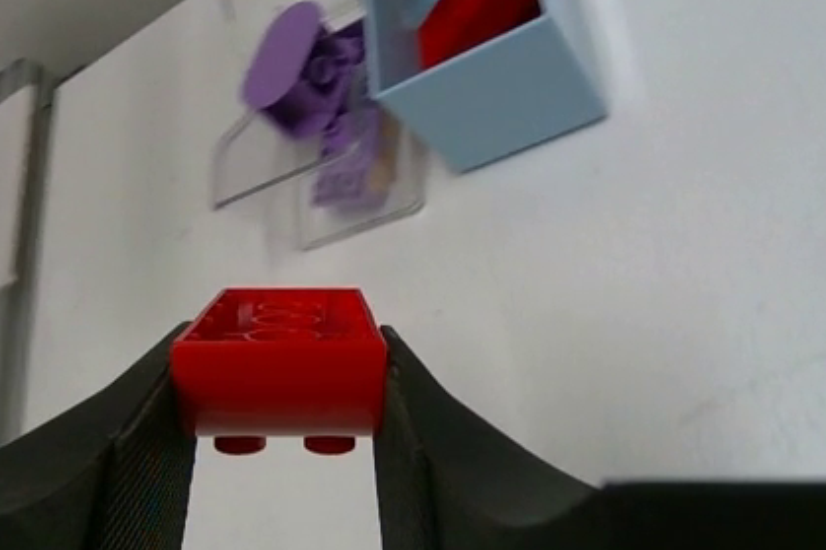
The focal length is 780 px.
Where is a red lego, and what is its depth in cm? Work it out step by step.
Location: (276, 363)
Edge pixels: (172, 371), (385, 371)
Apparent size = 385 - 172 = 213 px
Real size ≈ 3.3 cm
Distance from the camera = focal length × real size / apparent size = 780 × 3.3 / 213 = 12.1 cm
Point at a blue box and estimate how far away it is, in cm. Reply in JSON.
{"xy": [519, 89], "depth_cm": 30.3}
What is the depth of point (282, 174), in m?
0.431
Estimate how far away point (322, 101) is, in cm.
37.9
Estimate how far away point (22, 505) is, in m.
0.067
